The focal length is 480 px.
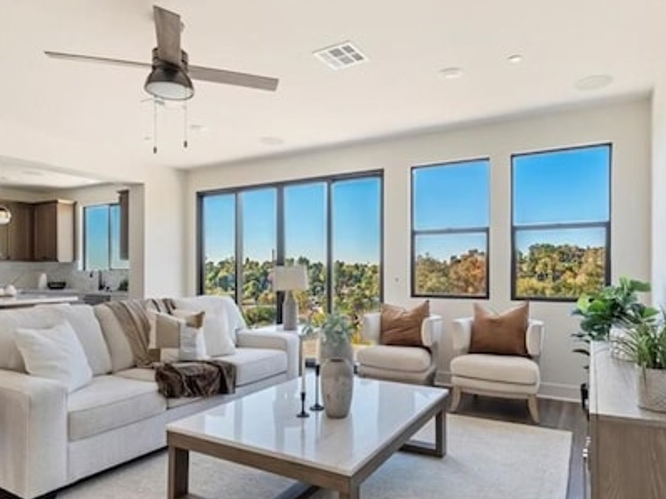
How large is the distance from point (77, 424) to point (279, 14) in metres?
2.58

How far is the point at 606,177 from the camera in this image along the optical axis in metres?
4.45

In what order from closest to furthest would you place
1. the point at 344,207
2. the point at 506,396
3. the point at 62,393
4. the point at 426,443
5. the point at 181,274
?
the point at 62,393, the point at 426,443, the point at 506,396, the point at 344,207, the point at 181,274

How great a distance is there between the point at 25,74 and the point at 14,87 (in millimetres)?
363

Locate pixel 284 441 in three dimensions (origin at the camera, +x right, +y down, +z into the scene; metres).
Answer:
(-0.23, 0.90, 2.23)

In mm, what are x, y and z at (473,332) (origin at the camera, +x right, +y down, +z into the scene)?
(1289, 768, 4360)

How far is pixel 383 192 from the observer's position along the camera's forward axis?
5.62m

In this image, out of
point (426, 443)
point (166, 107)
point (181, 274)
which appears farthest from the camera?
point (181, 274)

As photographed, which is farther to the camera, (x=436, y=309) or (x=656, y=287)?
(x=436, y=309)

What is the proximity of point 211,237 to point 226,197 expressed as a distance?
649 millimetres

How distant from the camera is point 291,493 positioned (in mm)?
2555

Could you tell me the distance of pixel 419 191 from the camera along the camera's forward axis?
5443mm

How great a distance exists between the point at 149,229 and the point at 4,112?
237cm

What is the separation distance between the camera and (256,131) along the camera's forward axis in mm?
5257

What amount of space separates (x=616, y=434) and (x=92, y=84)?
4.23 meters

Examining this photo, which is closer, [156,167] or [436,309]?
[436,309]

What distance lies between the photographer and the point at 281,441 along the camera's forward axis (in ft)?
7.33

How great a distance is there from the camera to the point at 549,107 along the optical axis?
446cm

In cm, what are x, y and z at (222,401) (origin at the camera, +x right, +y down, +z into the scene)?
(-81, 112, 350)

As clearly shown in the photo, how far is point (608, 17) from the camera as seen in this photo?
2.86m

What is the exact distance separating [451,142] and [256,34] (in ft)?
9.07

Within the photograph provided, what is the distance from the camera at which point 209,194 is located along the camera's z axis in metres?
7.19

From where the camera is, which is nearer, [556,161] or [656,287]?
[656,287]
